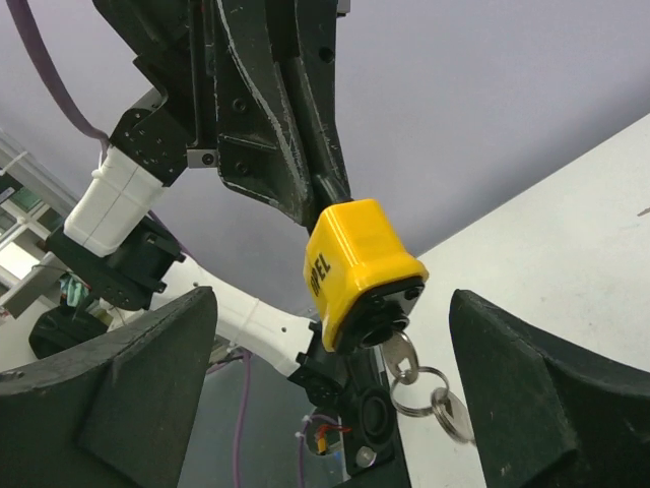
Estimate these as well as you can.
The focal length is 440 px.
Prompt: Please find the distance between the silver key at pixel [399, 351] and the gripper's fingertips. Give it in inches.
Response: Looks like 1.1 inches.

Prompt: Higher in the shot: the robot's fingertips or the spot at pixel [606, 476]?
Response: In the shot, the robot's fingertips appear higher than the spot at pixel [606, 476].

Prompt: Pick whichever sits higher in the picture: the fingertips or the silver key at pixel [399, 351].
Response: The fingertips are higher in the picture.

